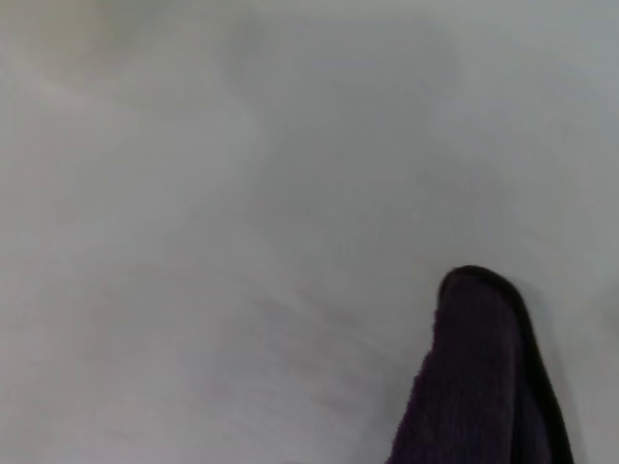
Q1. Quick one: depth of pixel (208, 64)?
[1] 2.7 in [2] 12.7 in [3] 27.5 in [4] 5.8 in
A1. [2]

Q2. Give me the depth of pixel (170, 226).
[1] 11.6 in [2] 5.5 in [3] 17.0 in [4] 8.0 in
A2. [1]

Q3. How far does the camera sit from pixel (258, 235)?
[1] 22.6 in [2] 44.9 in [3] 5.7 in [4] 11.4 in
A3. [4]

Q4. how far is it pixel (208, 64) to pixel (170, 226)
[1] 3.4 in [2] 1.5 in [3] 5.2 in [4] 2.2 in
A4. [1]

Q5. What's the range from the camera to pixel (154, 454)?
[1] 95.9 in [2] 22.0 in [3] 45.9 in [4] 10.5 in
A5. [4]

